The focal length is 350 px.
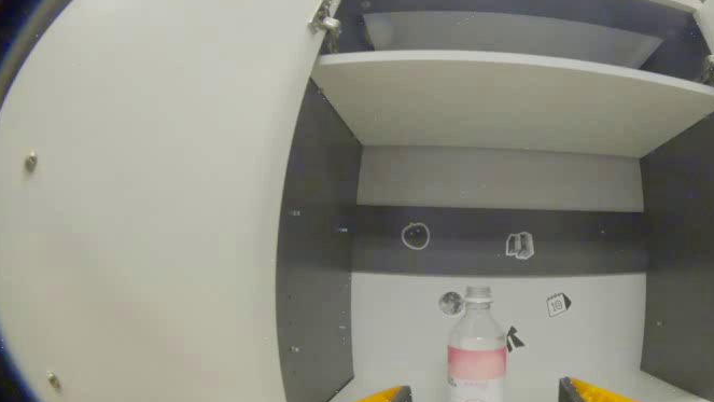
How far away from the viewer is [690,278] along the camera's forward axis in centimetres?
29.1

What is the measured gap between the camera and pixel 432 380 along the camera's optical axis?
1.566 feet

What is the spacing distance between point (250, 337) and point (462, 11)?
0.524 m

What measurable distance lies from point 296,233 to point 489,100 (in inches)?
11.57

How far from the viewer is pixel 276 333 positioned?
30.5 centimetres

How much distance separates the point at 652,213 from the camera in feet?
1.343

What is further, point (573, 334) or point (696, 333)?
point (573, 334)

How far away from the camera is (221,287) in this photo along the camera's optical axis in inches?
9.60

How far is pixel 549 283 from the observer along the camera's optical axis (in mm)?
460

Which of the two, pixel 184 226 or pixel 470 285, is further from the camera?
pixel 470 285

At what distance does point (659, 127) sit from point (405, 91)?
372 mm

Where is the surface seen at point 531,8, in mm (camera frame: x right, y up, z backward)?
(215, 318, -370)

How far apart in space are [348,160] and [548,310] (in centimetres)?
41.6

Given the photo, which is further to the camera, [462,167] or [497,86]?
[462,167]

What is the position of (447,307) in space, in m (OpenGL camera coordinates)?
(0.133, -0.189, -0.499)

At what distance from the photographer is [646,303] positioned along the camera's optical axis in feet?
1.301

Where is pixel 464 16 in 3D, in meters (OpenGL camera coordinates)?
(0.134, 0.316, -0.431)

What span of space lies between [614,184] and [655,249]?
0.489 ft

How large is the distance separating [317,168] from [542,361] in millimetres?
473

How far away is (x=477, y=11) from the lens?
411 mm

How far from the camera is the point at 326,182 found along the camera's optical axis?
0.460m
